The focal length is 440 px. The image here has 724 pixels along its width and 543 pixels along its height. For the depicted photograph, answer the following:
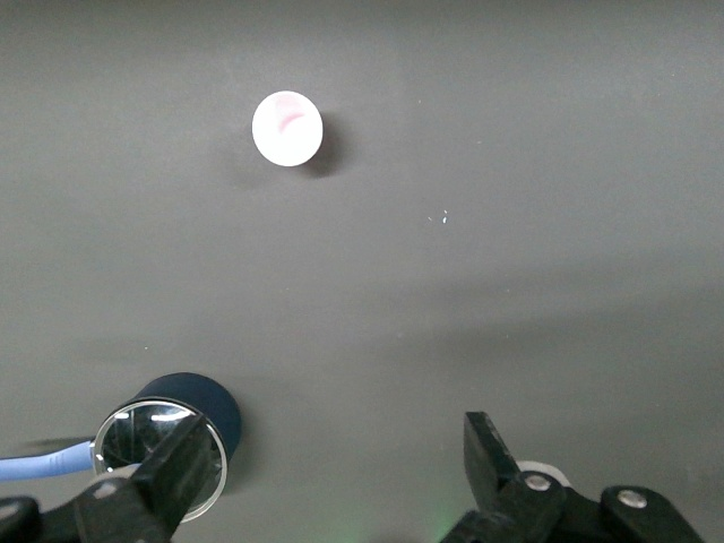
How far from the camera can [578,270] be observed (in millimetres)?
579

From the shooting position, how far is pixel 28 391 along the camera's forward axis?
0.63 meters

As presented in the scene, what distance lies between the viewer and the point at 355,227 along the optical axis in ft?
1.88

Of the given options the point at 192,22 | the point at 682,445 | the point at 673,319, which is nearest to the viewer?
the point at 192,22

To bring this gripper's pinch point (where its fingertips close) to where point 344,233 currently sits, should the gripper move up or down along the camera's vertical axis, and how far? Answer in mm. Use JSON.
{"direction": "up", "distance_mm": 118}

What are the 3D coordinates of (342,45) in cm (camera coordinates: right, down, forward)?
(-2.8, -27.8, 52.5)

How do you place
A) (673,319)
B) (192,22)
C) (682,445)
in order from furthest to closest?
(682,445), (673,319), (192,22)

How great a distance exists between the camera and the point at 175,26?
0.52 metres

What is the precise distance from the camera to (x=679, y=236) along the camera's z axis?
0.57 meters

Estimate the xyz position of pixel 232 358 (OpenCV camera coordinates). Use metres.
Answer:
(-0.186, 0.114, 0.613)

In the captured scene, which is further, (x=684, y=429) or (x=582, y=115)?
(x=684, y=429)

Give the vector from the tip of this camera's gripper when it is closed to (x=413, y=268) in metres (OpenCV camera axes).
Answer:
(0.074, -0.073, 0.418)

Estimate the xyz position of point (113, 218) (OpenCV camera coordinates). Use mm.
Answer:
(-332, -76, 573)

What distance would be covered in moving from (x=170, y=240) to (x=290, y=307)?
181mm

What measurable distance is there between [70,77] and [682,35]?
741 millimetres

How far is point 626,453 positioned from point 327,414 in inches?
17.27

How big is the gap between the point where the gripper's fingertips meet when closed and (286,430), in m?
0.51

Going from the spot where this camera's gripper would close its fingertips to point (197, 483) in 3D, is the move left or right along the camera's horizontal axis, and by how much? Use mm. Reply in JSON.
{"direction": "left", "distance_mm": 44}

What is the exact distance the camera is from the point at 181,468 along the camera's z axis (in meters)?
0.13

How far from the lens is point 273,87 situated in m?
0.54

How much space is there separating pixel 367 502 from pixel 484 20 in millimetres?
675

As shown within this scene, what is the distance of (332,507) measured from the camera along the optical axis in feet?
2.17

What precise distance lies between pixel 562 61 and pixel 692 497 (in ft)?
2.13

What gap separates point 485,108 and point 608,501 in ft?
1.70

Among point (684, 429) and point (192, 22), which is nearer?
point (192, 22)

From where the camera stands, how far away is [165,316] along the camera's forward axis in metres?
0.60

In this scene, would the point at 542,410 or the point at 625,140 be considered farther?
the point at 542,410
